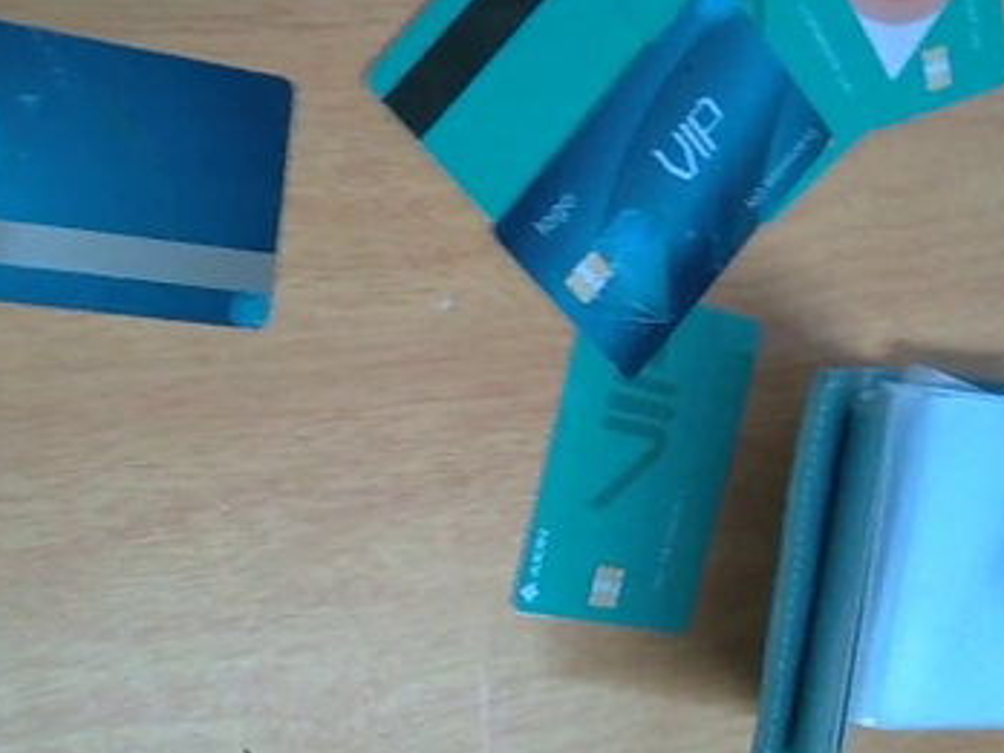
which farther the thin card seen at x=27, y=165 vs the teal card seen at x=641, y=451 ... The teal card
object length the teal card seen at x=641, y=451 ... 7.5 cm
